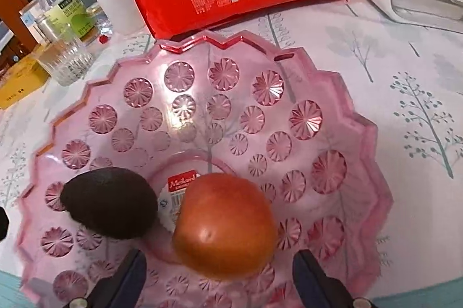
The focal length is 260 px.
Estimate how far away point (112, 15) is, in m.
0.340
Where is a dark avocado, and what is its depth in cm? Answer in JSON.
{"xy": [109, 203], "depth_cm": 17.0}
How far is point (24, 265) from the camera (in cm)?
15.2
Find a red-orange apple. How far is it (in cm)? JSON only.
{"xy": [225, 227], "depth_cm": 13.6}
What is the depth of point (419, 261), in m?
0.148
